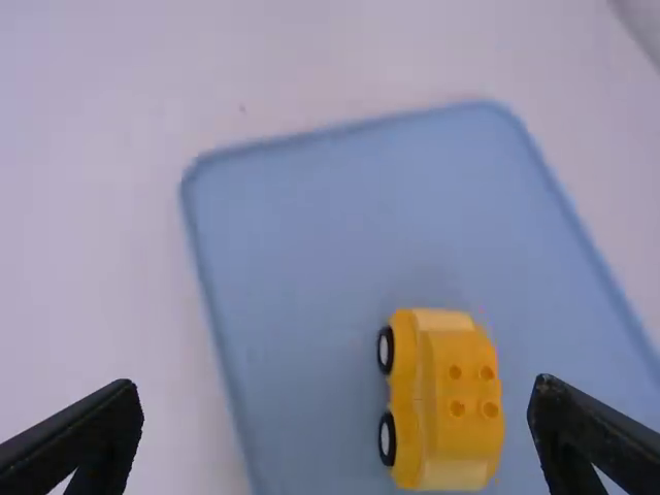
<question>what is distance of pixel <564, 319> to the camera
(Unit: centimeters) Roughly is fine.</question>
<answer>26 cm.</answer>
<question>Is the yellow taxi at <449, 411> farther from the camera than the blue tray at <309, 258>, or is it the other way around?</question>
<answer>The blue tray.</answer>
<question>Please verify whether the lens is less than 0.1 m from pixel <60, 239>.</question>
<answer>No.</answer>
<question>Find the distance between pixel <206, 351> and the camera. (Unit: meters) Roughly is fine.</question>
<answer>0.23 m.</answer>
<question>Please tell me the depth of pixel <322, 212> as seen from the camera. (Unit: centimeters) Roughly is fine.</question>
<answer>27 cm.</answer>
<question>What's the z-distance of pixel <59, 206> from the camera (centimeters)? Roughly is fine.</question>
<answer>25 cm.</answer>
